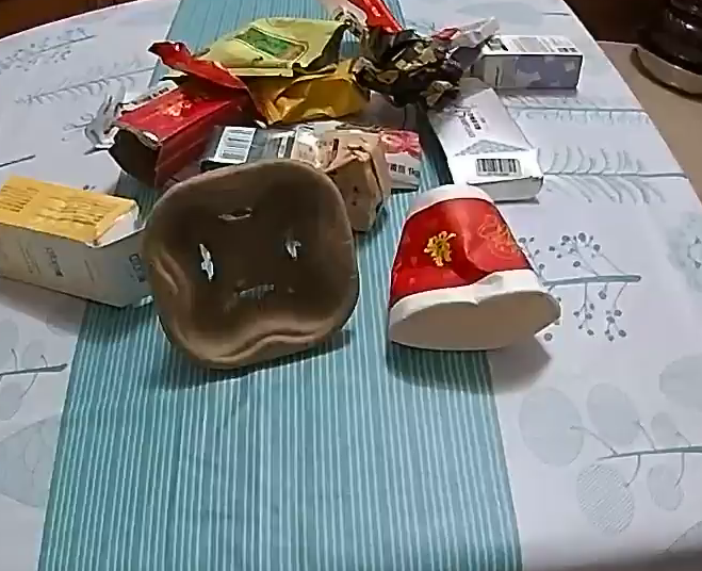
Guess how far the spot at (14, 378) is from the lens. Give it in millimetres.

Around 342 millimetres.

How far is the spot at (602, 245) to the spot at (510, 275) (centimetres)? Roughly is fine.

Around 11 centimetres.

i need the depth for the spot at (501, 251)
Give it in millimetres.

Around 323 millimetres.

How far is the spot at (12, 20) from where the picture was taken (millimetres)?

Around 1550 millimetres.

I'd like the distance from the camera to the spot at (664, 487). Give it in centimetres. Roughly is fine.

Around 28 centimetres.

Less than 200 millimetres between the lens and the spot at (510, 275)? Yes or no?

No.

